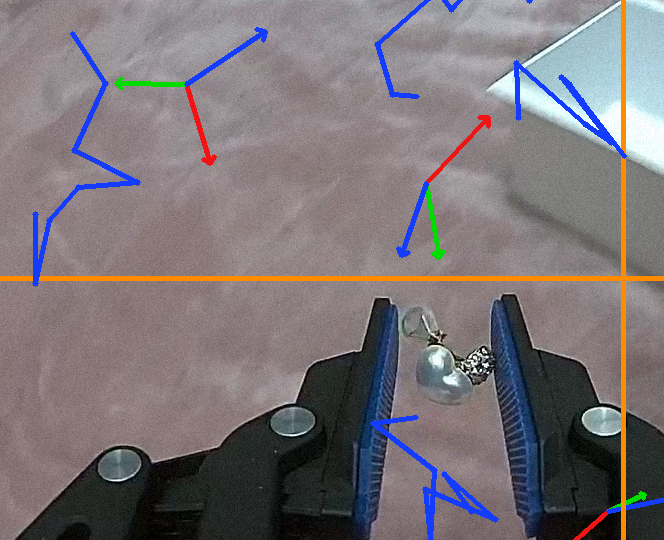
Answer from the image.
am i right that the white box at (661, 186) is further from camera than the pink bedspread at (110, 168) No
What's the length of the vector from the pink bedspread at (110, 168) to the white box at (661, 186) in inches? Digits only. 15.0
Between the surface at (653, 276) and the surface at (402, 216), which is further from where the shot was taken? surface at (402, 216)
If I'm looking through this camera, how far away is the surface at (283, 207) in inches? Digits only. 14.9
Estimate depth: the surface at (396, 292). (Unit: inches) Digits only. 12.9
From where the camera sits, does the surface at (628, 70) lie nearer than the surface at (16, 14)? Yes
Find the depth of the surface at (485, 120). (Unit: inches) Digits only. 16.4
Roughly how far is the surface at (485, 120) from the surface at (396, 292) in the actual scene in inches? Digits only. 6.9
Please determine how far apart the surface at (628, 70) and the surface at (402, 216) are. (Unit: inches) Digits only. 8.9
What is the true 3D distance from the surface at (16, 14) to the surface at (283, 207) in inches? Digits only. 25.1
